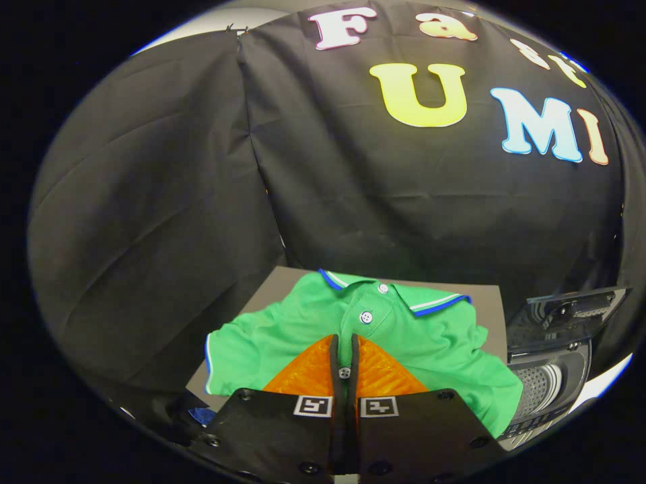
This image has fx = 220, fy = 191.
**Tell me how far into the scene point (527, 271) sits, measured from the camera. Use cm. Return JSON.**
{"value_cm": 63.1}

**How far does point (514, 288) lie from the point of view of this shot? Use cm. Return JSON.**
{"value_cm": 69.5}

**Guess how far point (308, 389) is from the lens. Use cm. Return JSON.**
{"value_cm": 7.6}

